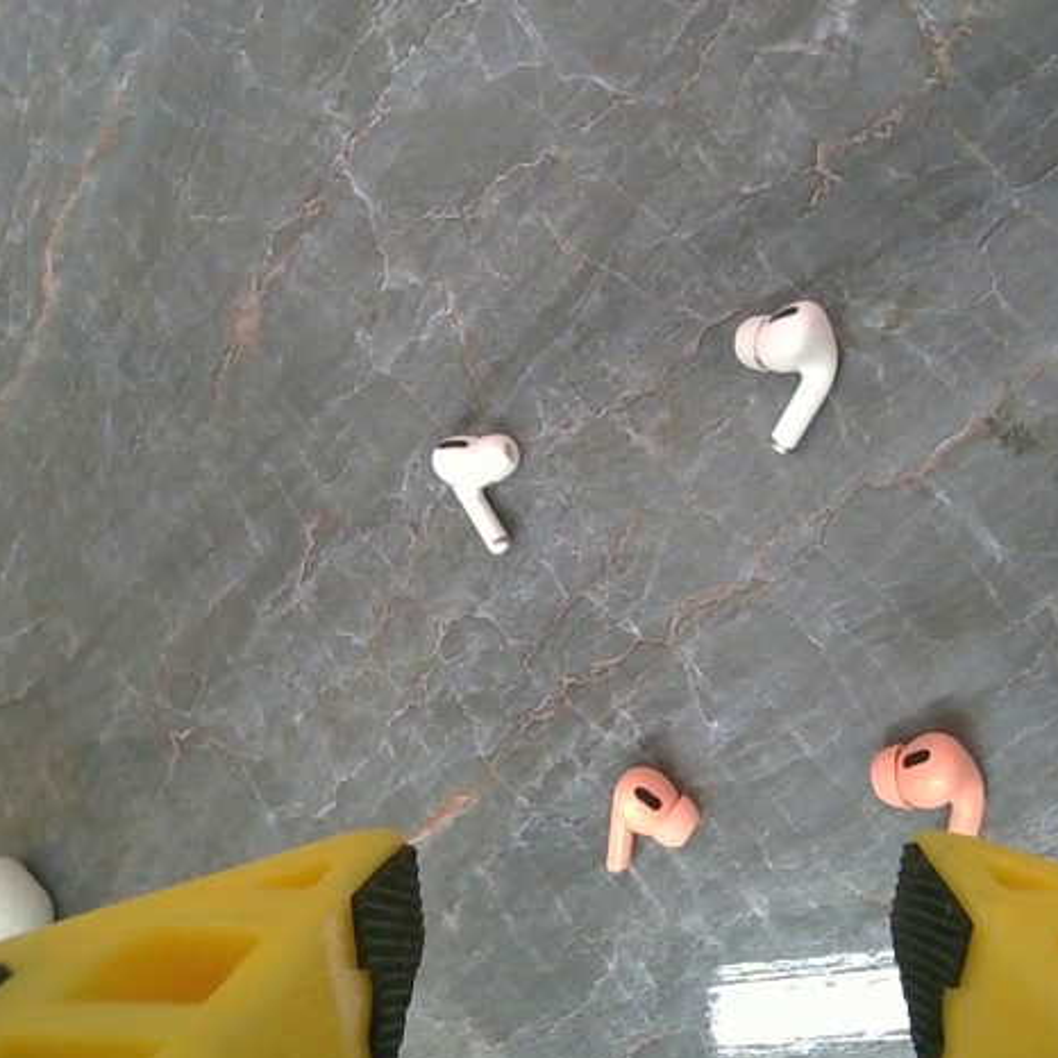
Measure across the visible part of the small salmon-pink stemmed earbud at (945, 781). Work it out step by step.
Physical size ≈ 2.2 cm
Opposite edges: (881, 754), (983, 798)
Size in the image = √((983 - 881)² + (798 - 754)²) = 111 px
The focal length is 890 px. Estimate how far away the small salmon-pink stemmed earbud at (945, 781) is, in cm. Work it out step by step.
Distance = focal length × physical size / size in the image = 890 × 2.2 / 111 = 17.6 cm
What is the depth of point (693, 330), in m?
0.215
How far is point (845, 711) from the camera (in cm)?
20.4
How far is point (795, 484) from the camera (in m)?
0.206
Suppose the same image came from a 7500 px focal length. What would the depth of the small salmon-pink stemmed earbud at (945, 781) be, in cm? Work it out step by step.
Distance = focal length × physical size / size in the image = 7500 × 2.2 / 111 = 148.6 cm
